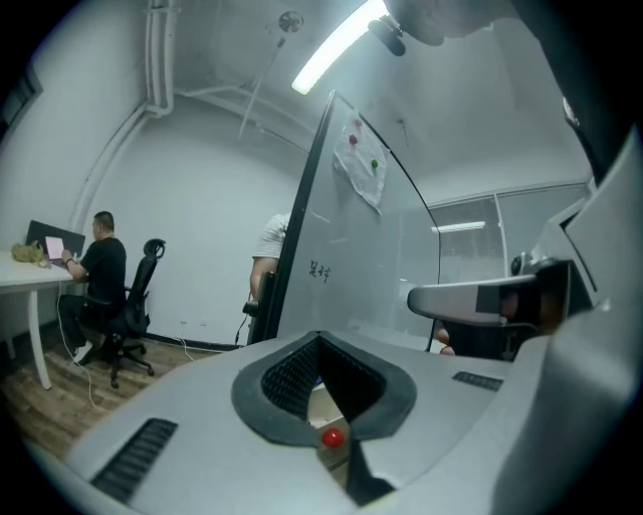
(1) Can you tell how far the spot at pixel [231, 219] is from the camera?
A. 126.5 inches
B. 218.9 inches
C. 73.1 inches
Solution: C
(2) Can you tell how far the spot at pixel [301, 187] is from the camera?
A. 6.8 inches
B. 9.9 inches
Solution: B
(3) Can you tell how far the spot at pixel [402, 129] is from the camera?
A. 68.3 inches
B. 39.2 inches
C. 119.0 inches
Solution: A
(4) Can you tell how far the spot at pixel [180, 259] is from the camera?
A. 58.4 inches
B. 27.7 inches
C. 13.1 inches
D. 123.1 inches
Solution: A
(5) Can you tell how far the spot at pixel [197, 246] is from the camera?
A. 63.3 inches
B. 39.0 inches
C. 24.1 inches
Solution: A
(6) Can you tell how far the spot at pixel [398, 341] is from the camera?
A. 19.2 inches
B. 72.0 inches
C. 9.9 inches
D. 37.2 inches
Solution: A
